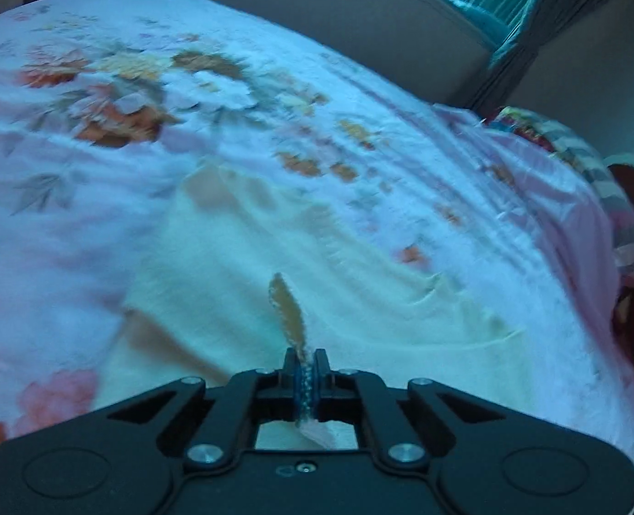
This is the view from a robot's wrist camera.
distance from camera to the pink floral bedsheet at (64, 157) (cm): 23.0
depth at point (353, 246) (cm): 33.1
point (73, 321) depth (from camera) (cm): 16.5
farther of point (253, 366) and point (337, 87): point (337, 87)
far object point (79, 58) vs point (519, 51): point (519, 51)
